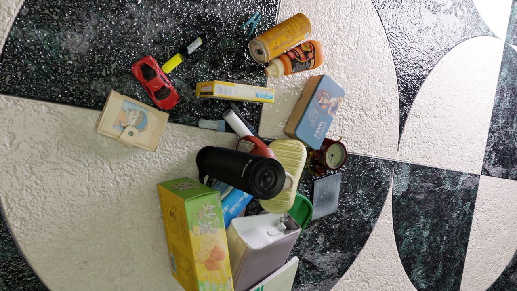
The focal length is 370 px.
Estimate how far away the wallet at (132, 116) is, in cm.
69.1
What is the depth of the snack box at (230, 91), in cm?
75.9
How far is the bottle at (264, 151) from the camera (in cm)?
72.1
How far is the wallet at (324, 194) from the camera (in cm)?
95.3
